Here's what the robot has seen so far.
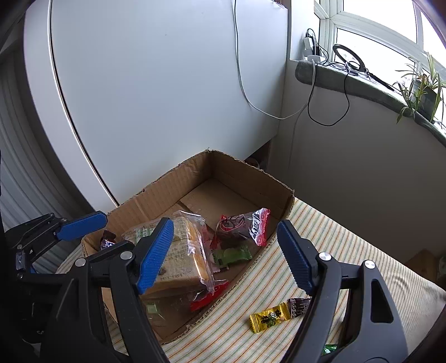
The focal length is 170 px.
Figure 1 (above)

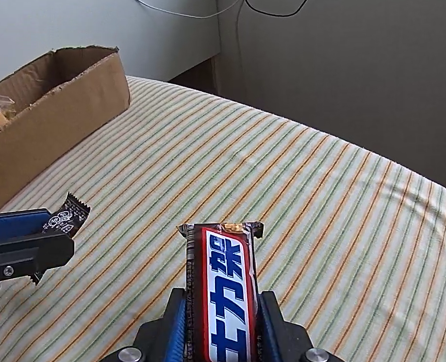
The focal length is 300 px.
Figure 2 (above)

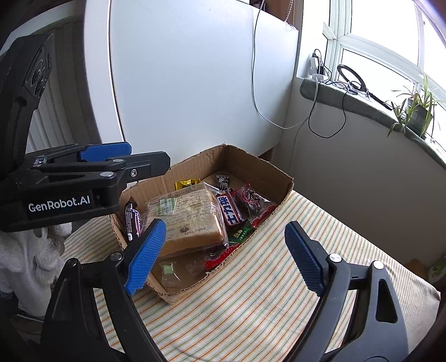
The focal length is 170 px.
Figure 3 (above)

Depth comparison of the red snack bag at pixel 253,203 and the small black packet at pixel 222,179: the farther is the small black packet.
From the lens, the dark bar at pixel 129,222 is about 20.1 centimetres away.
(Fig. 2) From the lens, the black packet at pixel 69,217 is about 14.6 centimetres away.
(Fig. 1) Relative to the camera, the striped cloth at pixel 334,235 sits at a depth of 22.1 centimetres.
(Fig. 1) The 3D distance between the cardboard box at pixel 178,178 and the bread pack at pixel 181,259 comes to 14.3 centimetres.
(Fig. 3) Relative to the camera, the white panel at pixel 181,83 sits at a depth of 27.7 centimetres.
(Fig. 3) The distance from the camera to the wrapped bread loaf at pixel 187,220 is 20.2 centimetres.
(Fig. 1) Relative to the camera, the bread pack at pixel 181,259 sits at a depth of 14.9 centimetres.
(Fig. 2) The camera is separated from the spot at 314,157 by 21.7 centimetres.
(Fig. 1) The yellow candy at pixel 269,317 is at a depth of 14.3 centimetres.
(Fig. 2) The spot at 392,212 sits 17.5 centimetres from the camera.
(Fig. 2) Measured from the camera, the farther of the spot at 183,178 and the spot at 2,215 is the spot at 183,178.
